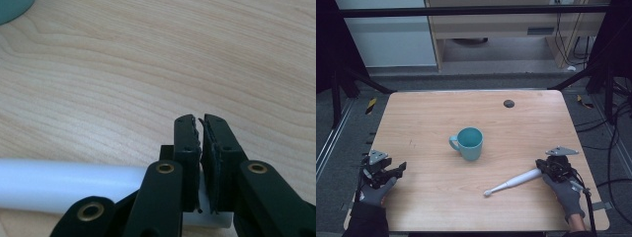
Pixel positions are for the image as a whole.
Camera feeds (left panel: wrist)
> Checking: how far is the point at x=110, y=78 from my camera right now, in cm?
About 16.3 centimeters.
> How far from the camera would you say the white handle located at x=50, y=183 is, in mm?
About 114 millimeters.
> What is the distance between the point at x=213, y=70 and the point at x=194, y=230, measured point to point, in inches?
About 4.1 inches.
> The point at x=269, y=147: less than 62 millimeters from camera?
No.
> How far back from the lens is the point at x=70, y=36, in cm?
About 19.1 centimeters.
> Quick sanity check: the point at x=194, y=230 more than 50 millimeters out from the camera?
Yes.
